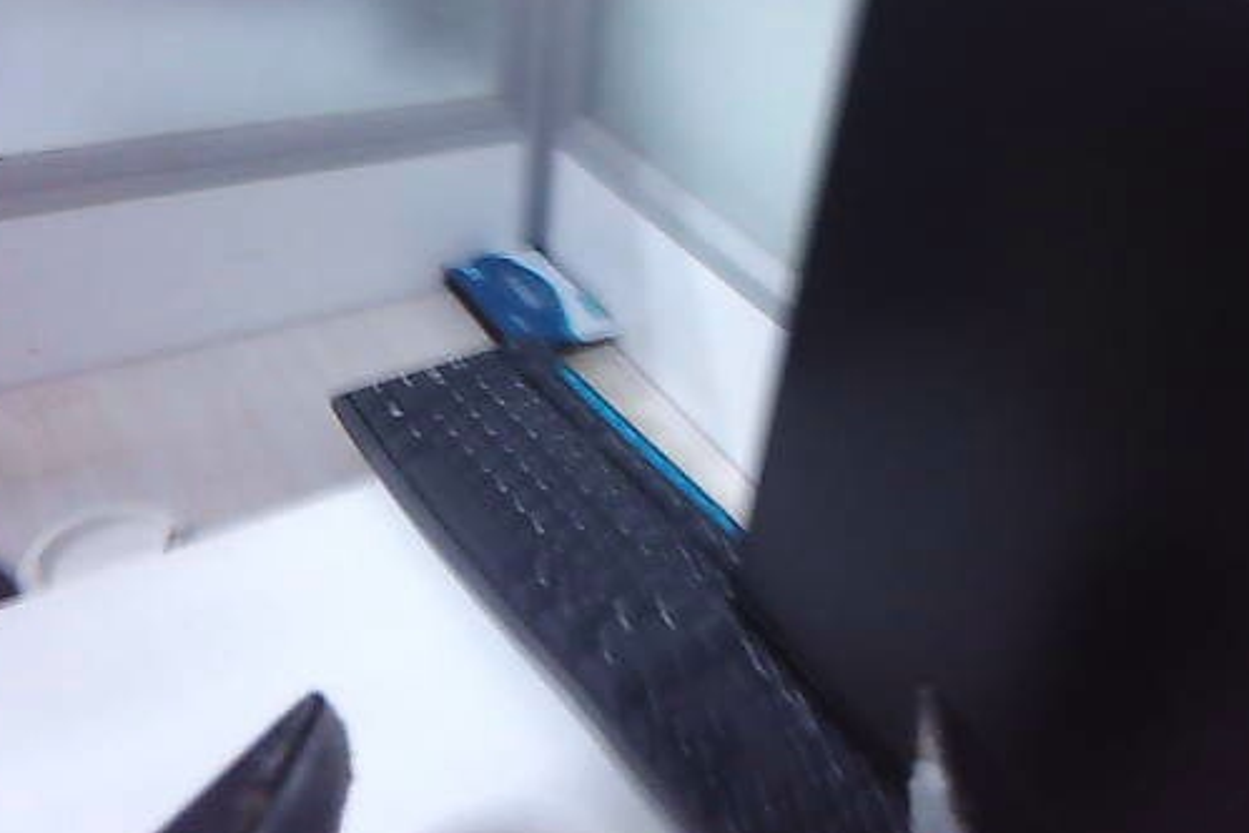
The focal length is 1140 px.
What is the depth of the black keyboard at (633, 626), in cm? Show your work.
Actual size ≈ 11.1 cm
Edge pixels: (561, 687), (715, 558)
Size in the image = √((715 − 561)² + (687 − 558)²) = 201 px
Distance = focal length × actual size / size in the image = 1140 × 11.1 / 201 = 63.0 cm
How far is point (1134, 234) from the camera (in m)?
0.31
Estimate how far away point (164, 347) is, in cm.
83.6
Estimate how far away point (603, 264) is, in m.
0.92
